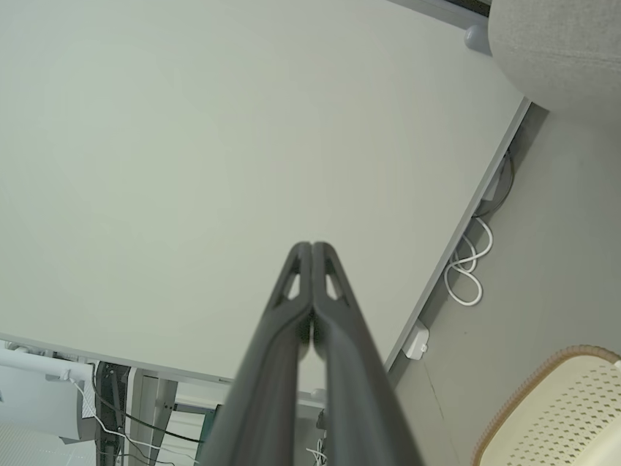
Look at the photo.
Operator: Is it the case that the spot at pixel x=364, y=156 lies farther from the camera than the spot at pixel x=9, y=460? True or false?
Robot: False
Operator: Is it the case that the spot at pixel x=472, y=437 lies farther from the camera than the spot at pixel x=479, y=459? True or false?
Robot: True
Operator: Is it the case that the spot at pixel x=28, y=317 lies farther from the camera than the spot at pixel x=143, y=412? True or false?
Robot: False
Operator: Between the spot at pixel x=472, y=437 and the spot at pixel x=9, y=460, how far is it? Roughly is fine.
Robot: Straight line: 126 inches.
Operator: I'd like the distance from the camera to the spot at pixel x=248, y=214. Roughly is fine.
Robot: Somewhere near 30 inches.
